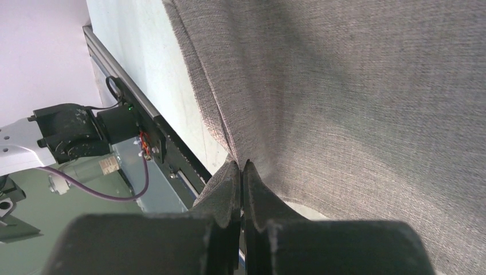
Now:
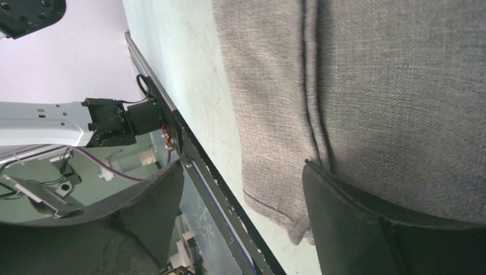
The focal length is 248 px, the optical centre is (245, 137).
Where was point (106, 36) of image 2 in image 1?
[60, 29]
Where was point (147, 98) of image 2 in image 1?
[119, 103]
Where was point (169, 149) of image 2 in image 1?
[147, 158]
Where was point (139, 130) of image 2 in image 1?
[114, 138]
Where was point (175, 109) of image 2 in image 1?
[157, 115]
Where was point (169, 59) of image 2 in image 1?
[157, 61]
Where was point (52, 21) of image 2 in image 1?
moved
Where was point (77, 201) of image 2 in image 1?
[20, 221]
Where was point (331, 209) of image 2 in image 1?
on the gripper
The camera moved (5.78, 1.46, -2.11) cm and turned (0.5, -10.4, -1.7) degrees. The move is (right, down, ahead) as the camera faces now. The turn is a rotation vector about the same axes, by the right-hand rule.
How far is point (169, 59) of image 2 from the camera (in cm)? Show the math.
Same point in image 1: (157, 61)
Lens distortion: small
With the camera's turn undone = (157, 61) rotated by (-0.5, 10.4, 1.7) degrees = (207, 65)
Shift in x = 207 - 169 = 38 px
Pixels from centre = 207 - 245 = -38 px
Depth = (focal length × move right - pixels from centre × move ahead) / shift = (248 × 5.78 - (-38) × (-2.11)) / 38 = (1433.44 - 80.18) / 38 = 1353.26 / 38 = 35.6 cm
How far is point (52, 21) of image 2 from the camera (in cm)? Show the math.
Same point in image 1: it moved, so can't triangulate
Estimated depth ≈ 22.3 cm
